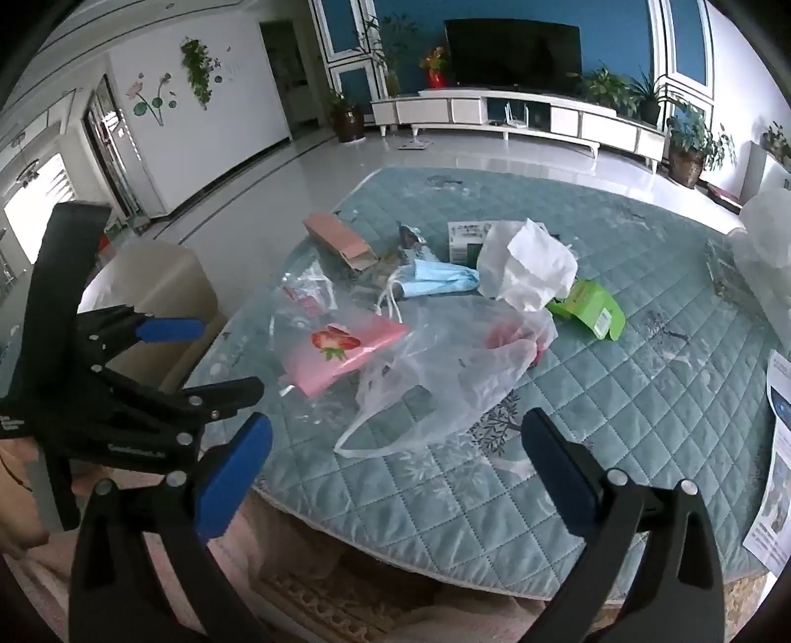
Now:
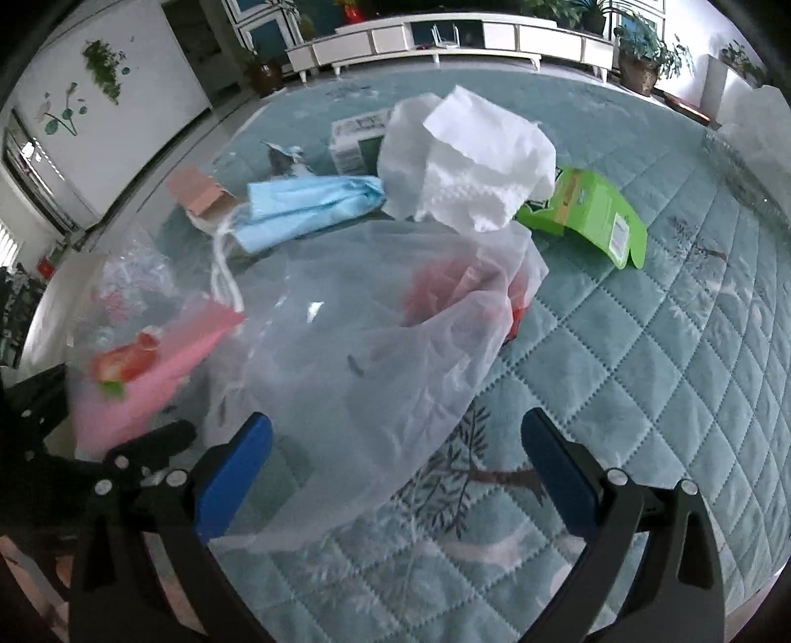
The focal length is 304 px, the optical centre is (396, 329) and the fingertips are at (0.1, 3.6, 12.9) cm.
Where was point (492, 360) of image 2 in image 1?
[525, 371]
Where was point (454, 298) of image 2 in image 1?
[511, 341]
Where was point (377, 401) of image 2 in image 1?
[471, 380]
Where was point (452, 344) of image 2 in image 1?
[508, 359]
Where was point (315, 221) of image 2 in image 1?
[442, 288]
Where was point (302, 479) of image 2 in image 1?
[419, 417]
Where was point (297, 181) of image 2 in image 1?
[438, 264]
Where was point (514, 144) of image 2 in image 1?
[553, 263]
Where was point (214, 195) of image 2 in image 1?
[362, 248]
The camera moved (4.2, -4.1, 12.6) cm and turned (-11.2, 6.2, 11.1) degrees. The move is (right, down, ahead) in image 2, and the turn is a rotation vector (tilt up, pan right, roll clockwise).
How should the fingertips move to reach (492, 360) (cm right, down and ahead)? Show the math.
Same point in image 1: (525, 371)
Lens distortion: small
Corrected for the turn = (525, 371) rotated by (11.2, -6.2, -11.1) degrees = (488, 290)
Parallax in y = 290 − 360 = -70 px
Pixels from centre = 290 − 329 = -39 px
Depth = (focal length × move down − pixels from centre × move ahead) / parallax = (304 × (-4.1) − (-39) × 12.6) / (-70) = (-1246.4 − (-491.4)) / (-70) = -755 / (-70) = 10.8 cm
Right of the camera = (x − centre x) × depth / focal length = (492 − 396) × 10.8 / 304 = 3.4 cm
Down from the camera = (y − centre y) × depth / focal length = (360 − 329) × 10.8 / 304 = 1.1 cm
Offset = (right, down, depth) − fingertips = (3.4, 1.1, 10.8) − (0.1, 3.6, 12.9) = (3.3, -2.5, -2.1) cm
Would closing now pinch that exact spot? no
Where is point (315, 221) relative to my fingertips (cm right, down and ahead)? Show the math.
Same point in image 1: (442, 288)
Lens distortion: too large to triangulate
Estimated depth ≈ 16.4 cm
Right of the camera ≈ -4.7 cm
Down from the camera ≈ -6.2 cm
Offset = (right, down, depth) − fingertips = (-4.7, -6.2, 16.4) − (0.1, 3.6, 12.9) = (-4.8, -9.8, 3.5) cm
Would closing now pinch that exact spot? no
